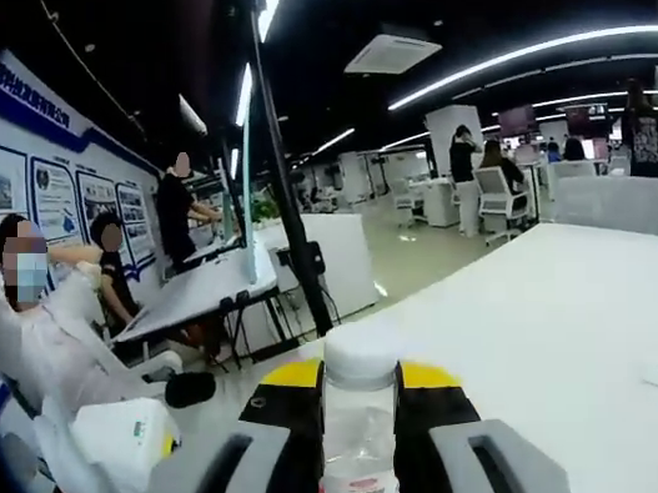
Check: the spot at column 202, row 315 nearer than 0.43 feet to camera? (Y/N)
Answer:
N.
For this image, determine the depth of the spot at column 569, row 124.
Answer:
5.6 feet.
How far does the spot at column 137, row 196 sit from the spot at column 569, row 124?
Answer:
19.2 feet.
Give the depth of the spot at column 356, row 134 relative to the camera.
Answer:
16.2 feet.
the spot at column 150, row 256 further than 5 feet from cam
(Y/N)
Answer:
Y.
